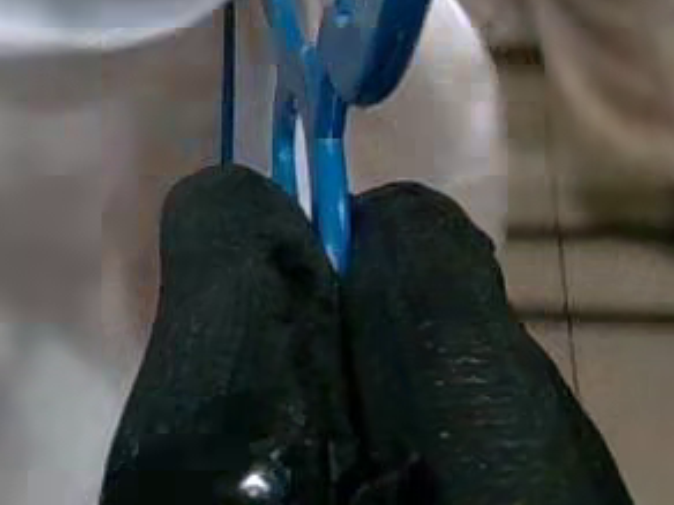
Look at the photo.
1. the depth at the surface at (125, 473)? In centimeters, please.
Around 6.2 centimetres
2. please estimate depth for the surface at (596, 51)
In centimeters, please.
Around 83.9 centimetres
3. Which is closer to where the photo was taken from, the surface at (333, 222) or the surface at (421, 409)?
The surface at (421, 409)
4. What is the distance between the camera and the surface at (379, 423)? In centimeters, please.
Around 6.5 centimetres
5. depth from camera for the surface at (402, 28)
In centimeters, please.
Around 6.9 centimetres
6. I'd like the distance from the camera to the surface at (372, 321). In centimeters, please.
Around 7.2 centimetres
